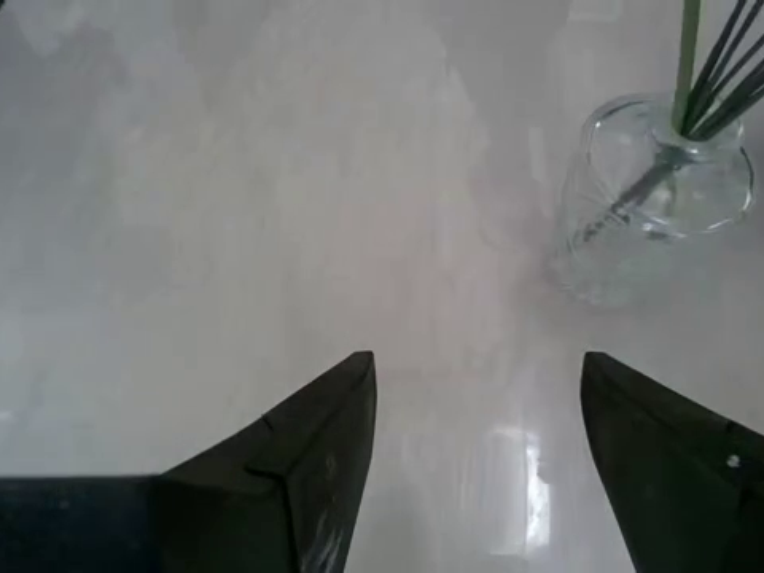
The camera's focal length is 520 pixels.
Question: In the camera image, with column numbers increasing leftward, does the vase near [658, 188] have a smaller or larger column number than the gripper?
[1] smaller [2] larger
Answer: 1

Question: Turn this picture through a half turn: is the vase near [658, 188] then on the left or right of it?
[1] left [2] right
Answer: 1

